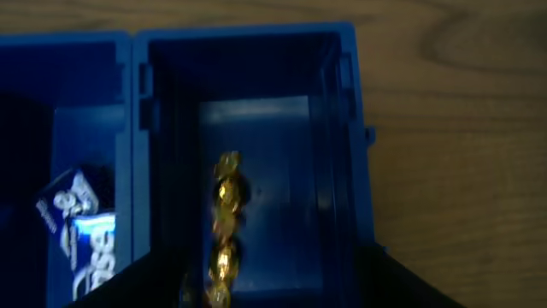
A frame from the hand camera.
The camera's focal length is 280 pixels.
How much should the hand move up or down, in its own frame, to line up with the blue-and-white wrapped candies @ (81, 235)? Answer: 0.036 m down
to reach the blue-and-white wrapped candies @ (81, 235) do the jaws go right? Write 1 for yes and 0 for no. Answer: 0
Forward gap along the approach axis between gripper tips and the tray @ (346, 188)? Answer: Approximately 0.031 m
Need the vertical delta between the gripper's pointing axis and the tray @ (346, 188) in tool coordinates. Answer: 0.002 m up
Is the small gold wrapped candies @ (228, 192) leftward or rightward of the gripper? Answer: Left
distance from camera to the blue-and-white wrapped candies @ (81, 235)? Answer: Approximately 0.152 m
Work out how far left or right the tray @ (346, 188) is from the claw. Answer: 0.032 m to the right
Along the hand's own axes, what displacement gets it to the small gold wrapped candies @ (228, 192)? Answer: 0.030 m to the left, 0.032 m down, 0.074 m forward
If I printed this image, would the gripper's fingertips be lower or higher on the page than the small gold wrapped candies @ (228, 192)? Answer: Lower
